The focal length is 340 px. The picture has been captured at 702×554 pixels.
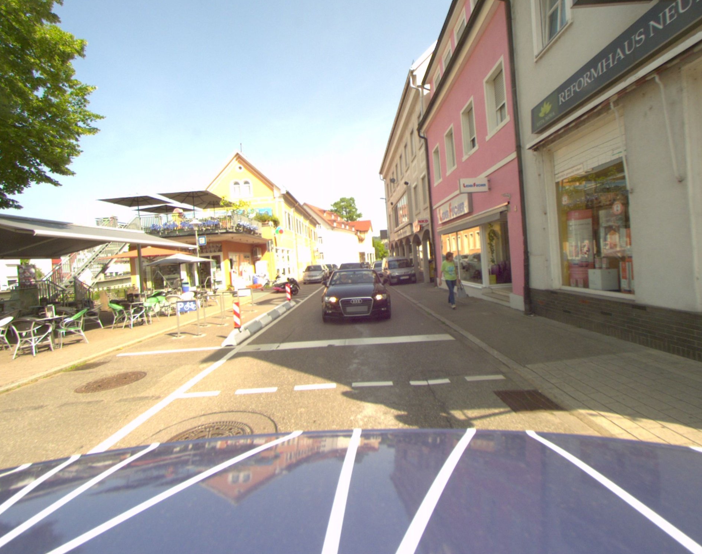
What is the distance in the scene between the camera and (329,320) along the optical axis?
27.3ft

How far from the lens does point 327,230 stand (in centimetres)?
6843

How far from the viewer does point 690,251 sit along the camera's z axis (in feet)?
12.8

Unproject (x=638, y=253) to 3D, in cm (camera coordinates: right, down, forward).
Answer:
(402, -33, 459)

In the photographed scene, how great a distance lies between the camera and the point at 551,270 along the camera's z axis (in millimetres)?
6778

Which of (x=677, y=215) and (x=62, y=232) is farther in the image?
(x=62, y=232)

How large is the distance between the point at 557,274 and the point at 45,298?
17.6 m

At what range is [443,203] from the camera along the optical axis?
1417cm

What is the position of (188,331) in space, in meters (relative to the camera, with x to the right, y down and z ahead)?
(-4.63, 1.54, 9.85)

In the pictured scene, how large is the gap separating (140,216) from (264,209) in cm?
904

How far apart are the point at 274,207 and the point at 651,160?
29.4 m

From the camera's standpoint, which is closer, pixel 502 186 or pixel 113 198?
pixel 502 186

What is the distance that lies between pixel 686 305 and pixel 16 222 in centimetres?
1386

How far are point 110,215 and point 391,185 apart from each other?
22.4m

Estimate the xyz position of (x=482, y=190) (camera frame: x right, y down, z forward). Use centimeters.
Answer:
(375, -246, 934)

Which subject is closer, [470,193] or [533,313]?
[533,313]

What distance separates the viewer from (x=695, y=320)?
154 inches

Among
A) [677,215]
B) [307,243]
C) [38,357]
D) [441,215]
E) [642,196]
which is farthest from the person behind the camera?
[307,243]

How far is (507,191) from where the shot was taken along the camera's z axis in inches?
329

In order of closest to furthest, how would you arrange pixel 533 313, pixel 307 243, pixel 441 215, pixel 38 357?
pixel 533 313 → pixel 38 357 → pixel 441 215 → pixel 307 243

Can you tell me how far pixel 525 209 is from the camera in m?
7.49

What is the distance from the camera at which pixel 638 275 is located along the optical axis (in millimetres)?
4610

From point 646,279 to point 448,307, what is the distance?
5402 millimetres
